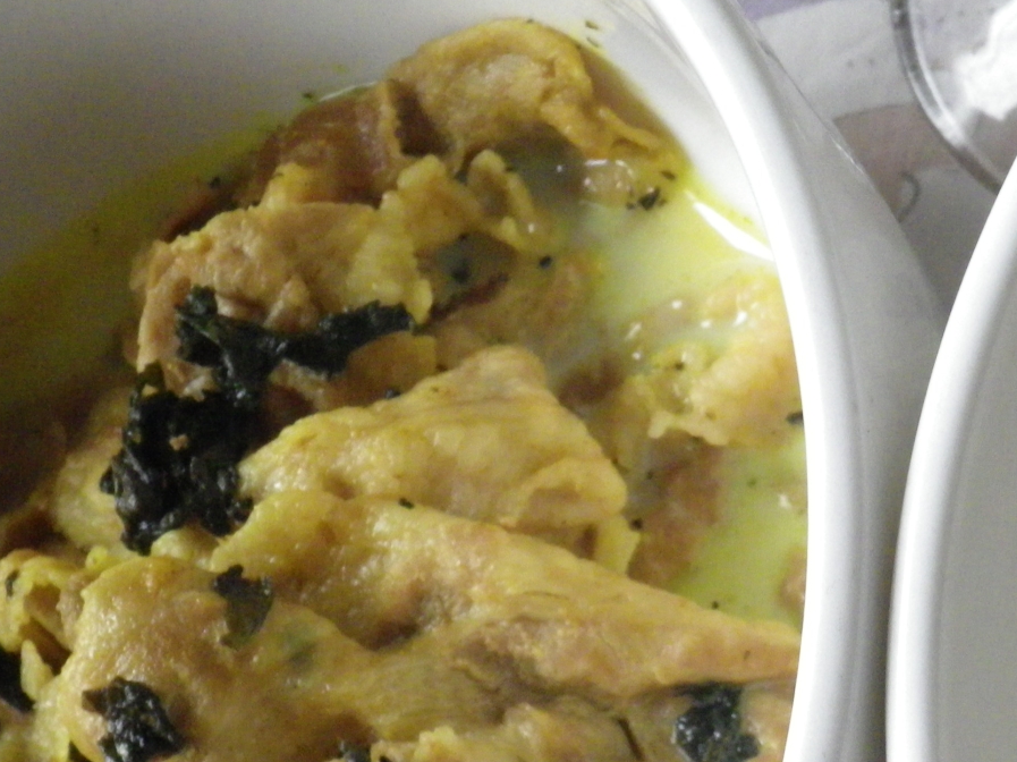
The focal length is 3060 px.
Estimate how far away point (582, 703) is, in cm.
25.7
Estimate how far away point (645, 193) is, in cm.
27.9
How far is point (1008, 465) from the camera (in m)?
0.216
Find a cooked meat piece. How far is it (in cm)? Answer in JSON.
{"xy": [498, 600], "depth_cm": 25.6}
